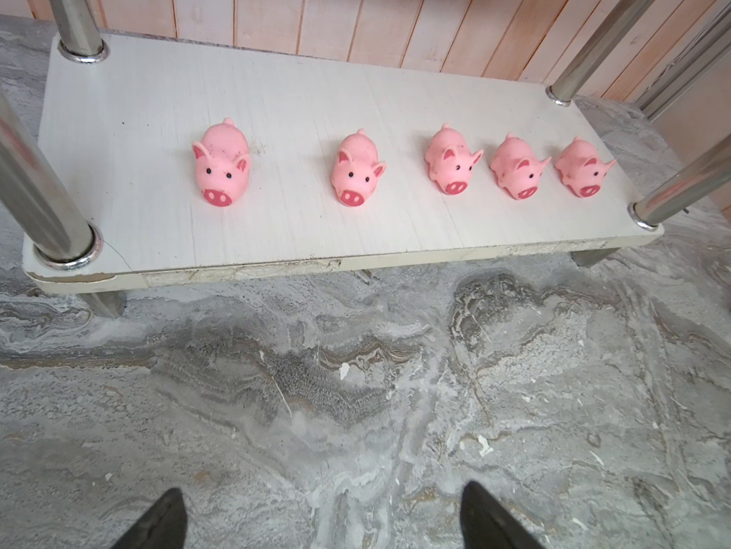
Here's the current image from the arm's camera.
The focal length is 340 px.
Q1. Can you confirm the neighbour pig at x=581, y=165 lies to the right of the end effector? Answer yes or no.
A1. yes

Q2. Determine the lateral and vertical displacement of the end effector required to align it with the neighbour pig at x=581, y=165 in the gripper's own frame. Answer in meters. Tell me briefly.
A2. Shift 0.218m to the right and 0.058m up.

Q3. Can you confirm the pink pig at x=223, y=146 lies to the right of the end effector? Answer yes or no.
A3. no

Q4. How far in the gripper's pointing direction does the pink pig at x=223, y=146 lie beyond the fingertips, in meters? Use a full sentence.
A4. To be level with the pink pig at x=223, y=146, the gripper must still advance 0.153m.

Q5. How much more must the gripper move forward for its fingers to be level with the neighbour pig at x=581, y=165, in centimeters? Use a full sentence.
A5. The forward distance from the fingertips along the approach axis to the neighbour pig at x=581, y=165 is 24.5cm.

